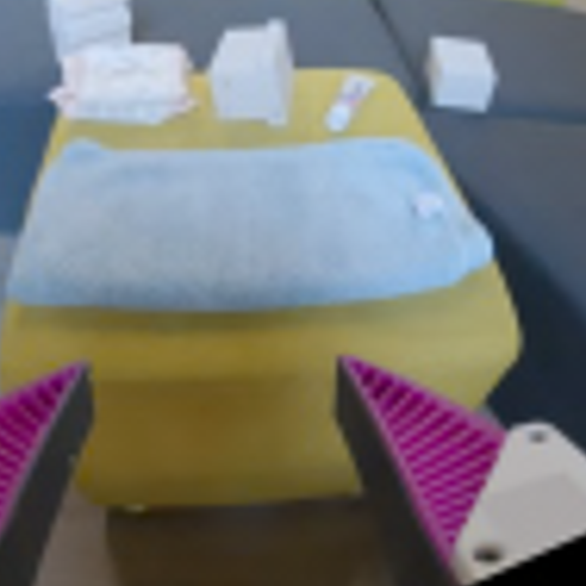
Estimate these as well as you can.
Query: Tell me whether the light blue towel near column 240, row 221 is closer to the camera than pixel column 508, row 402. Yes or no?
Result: yes
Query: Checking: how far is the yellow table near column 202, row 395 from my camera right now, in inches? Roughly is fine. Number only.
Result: 16
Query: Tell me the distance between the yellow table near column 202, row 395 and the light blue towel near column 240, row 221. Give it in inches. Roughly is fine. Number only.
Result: 6
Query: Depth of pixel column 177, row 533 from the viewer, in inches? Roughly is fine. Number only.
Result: 26
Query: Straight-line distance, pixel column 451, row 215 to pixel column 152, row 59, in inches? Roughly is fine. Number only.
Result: 15
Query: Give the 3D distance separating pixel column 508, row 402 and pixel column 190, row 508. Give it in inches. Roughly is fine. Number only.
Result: 17
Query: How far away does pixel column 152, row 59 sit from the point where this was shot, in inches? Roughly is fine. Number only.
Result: 22
